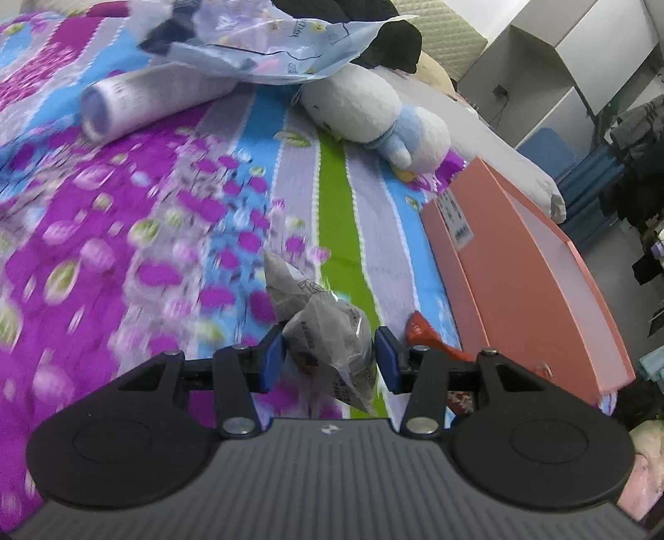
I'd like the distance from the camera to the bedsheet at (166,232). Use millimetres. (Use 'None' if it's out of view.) 185 mm.
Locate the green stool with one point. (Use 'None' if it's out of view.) None
